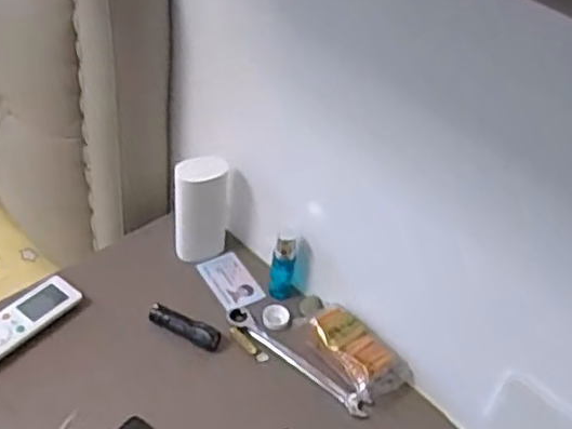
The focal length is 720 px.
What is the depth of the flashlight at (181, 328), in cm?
82.9
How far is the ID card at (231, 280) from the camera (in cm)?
92.2
